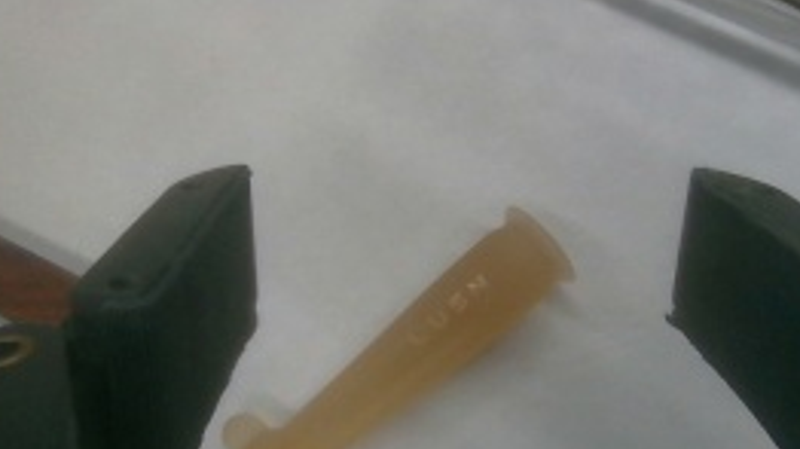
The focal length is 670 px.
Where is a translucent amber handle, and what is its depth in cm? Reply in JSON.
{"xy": [508, 273], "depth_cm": 13.8}
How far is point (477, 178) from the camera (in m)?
0.163
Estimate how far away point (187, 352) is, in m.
0.073
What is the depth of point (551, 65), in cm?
17.5
